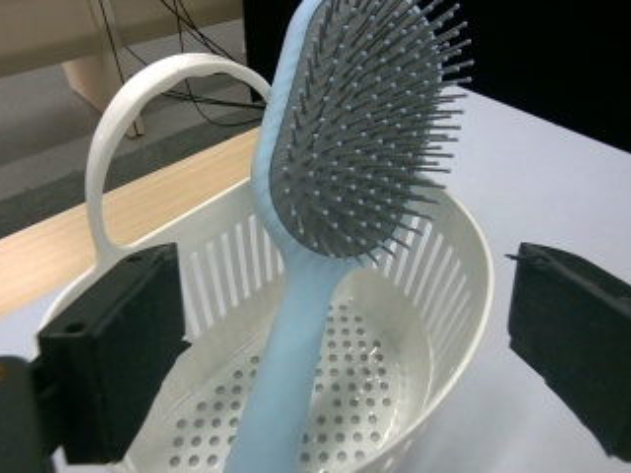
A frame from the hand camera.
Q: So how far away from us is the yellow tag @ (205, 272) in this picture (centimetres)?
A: I can't tell, because I don't see any yellow tag.
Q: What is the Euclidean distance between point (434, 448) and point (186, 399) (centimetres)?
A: roughly 12.8cm
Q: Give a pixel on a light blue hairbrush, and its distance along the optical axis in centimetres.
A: (330, 198), 15.7cm
